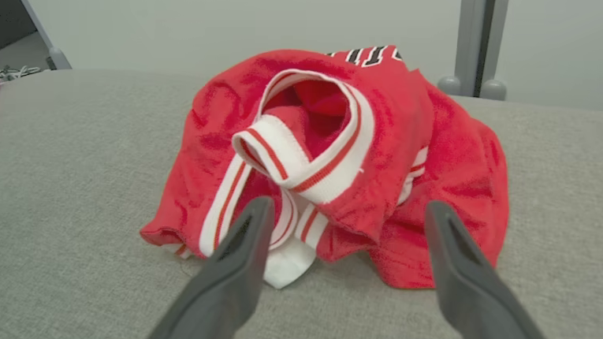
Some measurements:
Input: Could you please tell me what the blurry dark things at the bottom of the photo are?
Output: Gripper fingers
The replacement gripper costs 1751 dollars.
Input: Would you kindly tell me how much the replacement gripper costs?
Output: The replacement gripper costs 1751 dollars.
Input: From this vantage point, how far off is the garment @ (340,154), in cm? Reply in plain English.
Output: The garment @ (340,154) lies at roughly 15.8 centimeters from the camera.
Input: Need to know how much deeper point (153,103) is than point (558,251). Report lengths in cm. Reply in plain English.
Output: The depth gap between point (558,251) and the farther point (153,103) is 23.4 centimeters.
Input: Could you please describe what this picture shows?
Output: A crumpled red garment with white striped trim lies on a grey surface, with two dark gripper fingers in the foreground.
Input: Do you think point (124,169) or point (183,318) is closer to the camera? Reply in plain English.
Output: For point (124,169) versus point (183,318), closer to the camera is point (183,318).
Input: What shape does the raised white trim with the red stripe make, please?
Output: It makes a rough, open loop.
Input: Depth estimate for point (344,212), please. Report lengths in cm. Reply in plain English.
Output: The distance from the camera to point (344,212) is 15.3 centimeters.
